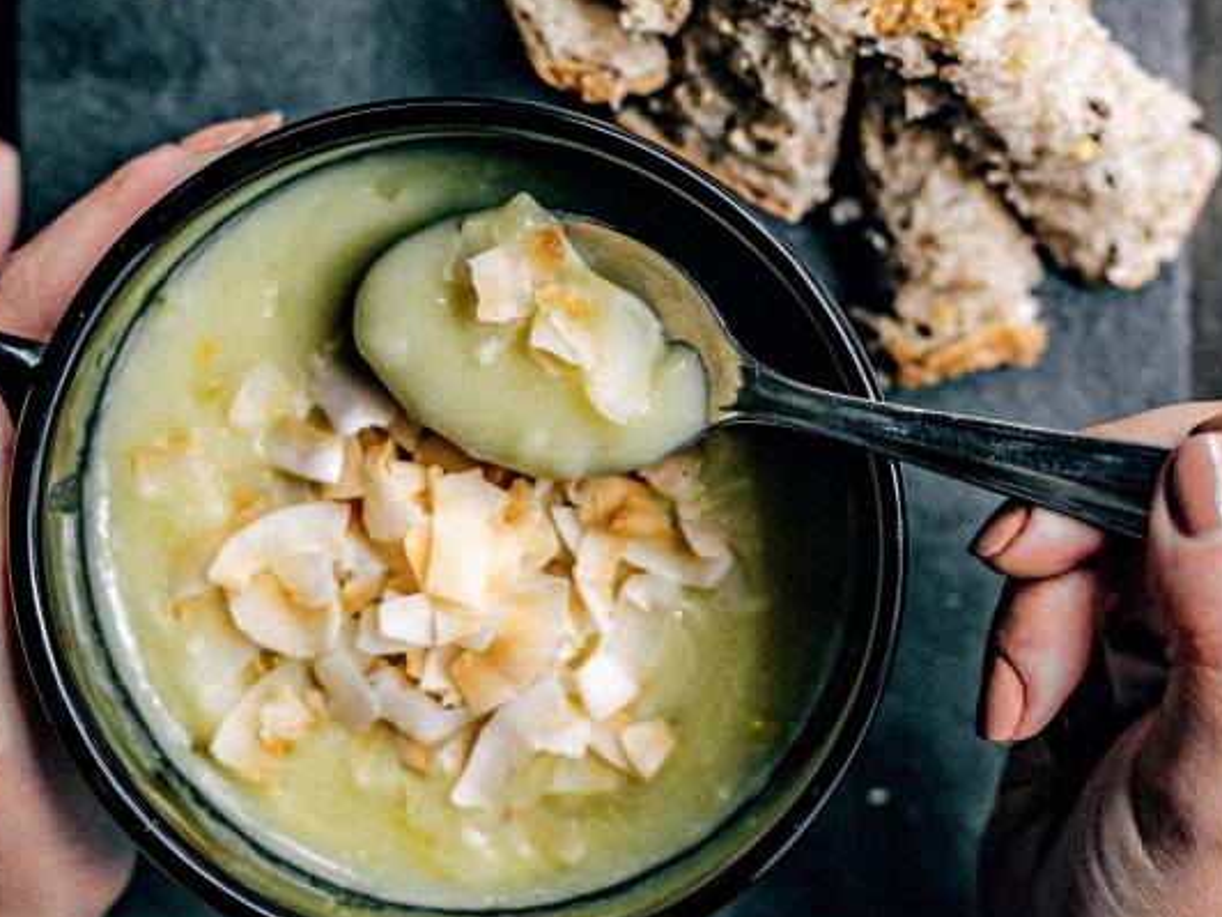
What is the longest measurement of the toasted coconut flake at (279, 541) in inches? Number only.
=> 1
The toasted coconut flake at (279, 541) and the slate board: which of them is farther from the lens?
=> slate board
